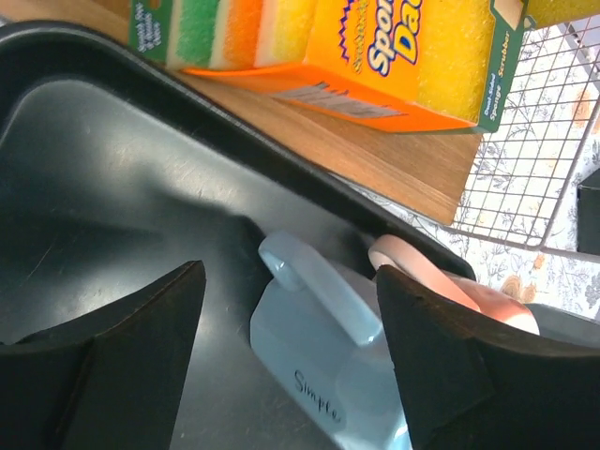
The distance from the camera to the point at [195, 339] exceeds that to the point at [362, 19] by 8.2 centimeters.
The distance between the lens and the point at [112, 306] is 9.7 centimeters.
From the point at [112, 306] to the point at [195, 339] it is 11.8 centimeters.
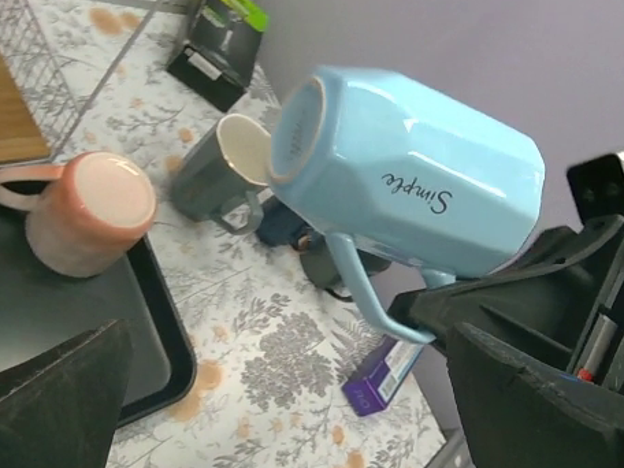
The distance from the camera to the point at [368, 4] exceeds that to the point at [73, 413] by 65.6 centimeters.
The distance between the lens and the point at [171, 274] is 55.6 centimeters.
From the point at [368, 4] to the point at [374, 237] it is 62.6 centimeters.
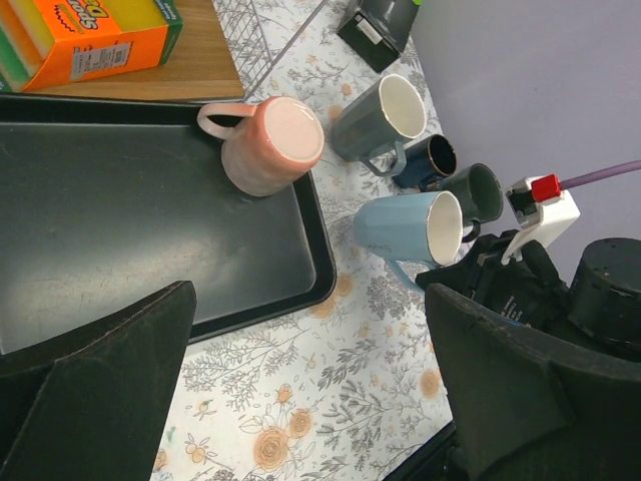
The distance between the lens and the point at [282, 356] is 43.8 centimeters.
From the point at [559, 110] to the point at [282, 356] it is 55.3 centimeters.
